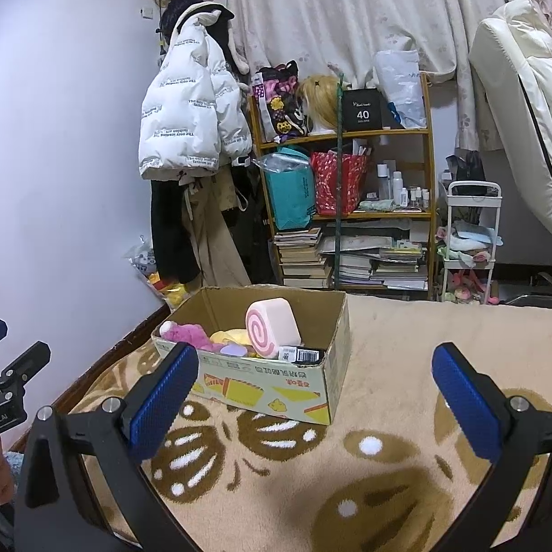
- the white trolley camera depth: 88.2 cm.
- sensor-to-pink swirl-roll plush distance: 35.2 cm.
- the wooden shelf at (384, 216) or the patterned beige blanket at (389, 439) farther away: The wooden shelf.
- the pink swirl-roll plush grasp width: 6.8 cm.
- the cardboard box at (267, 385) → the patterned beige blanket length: 16.0 cm.
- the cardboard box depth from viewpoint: 28.7 cm.
